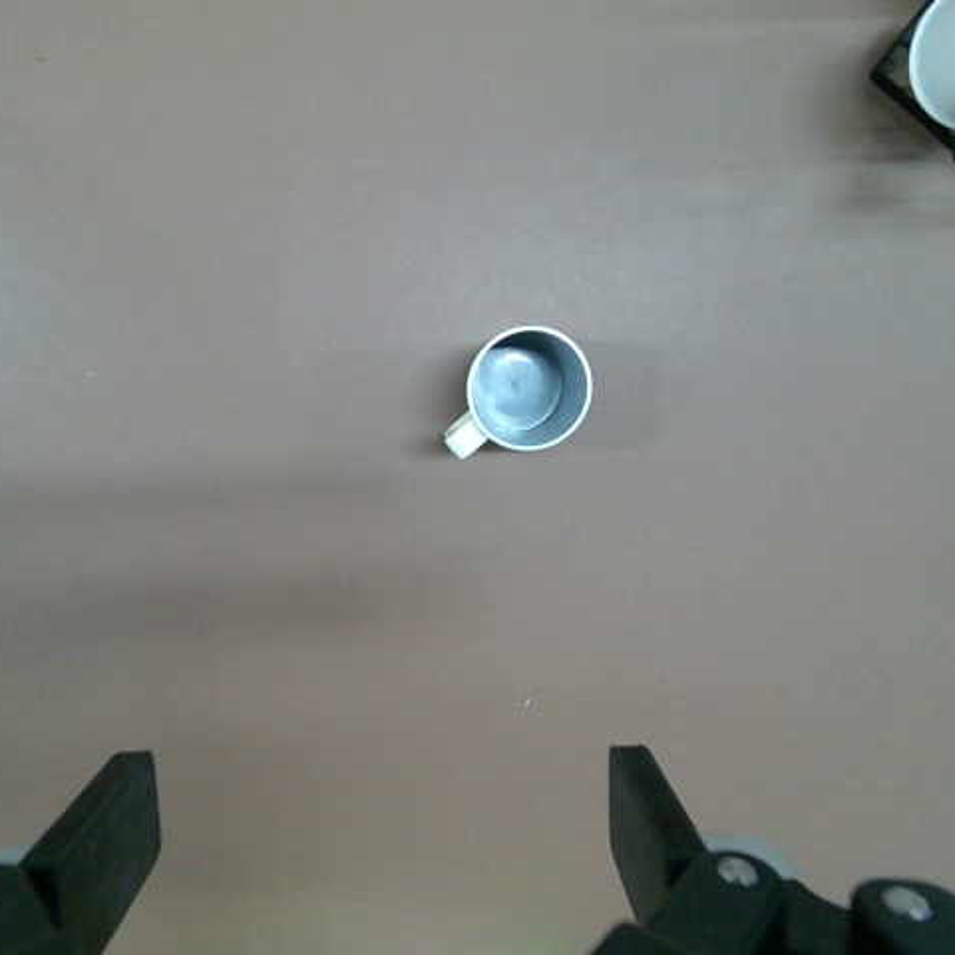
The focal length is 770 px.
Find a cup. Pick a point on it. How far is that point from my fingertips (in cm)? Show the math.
Where the fingertips would meet: at (386, 760), depth ~ 16.4 cm
Cup: at (532, 377), depth ~ 59.3 cm
Ahead = object depth - fingertip depth = 59.3 - 16.4 = 42.9 cm
Right of the fingertips ~ 8.4 cm
Down from the fingertips ~ -13.9 cm
Distance = sqrt(ahead**2 + right**2 + down**2) = sqrt(42.9**2 + 8.4**2 + (-13.9)**2) = 45.9 cm
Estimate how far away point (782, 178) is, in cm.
57.3
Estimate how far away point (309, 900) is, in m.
0.68
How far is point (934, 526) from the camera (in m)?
0.62
